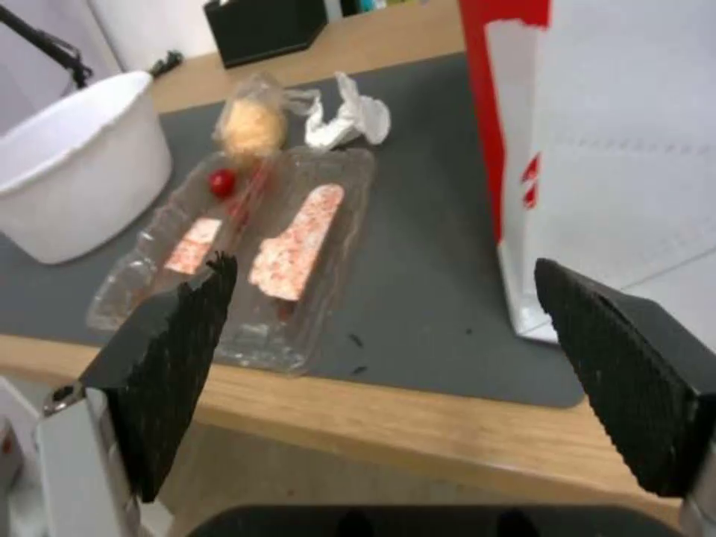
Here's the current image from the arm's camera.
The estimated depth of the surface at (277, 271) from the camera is 30.4 centimetres.
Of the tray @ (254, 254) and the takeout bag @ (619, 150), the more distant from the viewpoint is the tray.
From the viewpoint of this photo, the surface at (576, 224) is 18.1 centimetres away.
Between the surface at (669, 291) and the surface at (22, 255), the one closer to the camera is the surface at (669, 291).
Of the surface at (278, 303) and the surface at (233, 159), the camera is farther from the surface at (233, 159).
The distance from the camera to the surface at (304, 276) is 30.2 centimetres.
